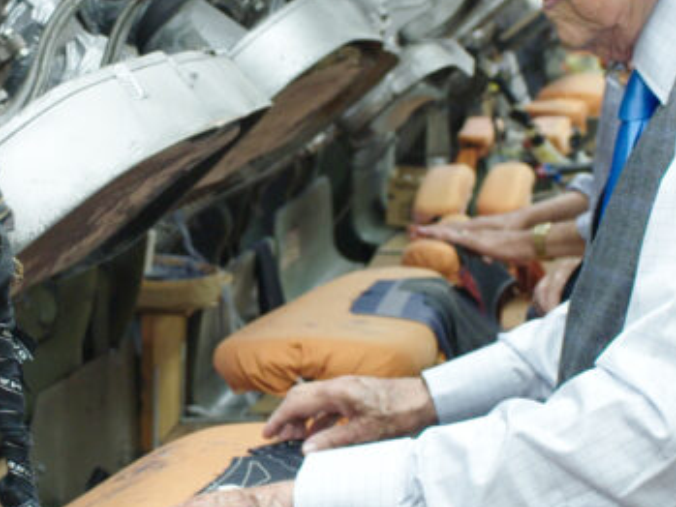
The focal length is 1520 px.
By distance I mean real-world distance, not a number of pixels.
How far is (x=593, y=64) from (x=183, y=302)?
29.6ft

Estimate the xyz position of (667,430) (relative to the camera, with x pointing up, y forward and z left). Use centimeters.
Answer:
(-14, 127, -26)

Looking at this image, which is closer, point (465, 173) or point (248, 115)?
point (248, 115)

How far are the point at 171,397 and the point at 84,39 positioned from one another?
4.91 feet

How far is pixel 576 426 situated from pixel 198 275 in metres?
2.26

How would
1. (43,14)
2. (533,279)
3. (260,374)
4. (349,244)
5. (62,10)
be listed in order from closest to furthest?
1. (62,10)
2. (43,14)
3. (260,374)
4. (533,279)
5. (349,244)

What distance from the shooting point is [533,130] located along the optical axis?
21.9 ft

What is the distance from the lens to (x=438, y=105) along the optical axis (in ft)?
21.4

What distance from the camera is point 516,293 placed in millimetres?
4621

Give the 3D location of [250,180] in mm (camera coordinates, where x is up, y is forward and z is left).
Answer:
(154, 3234, 186)

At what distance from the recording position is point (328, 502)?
4.48 feet

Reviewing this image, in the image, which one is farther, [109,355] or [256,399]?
[256,399]

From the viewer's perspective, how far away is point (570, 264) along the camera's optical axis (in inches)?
129

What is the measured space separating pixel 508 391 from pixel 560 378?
1.40 feet

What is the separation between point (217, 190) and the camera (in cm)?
286

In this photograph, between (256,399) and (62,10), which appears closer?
(62,10)

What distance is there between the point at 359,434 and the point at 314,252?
3.20 metres

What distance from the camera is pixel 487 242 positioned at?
12.6 feet

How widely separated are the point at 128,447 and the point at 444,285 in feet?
2.59

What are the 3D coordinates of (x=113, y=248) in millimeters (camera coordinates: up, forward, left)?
(7, 2228, 332)

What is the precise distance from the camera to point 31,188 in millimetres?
1358

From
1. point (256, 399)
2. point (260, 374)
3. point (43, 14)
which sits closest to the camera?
point (43, 14)

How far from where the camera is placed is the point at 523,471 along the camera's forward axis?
1.32 m
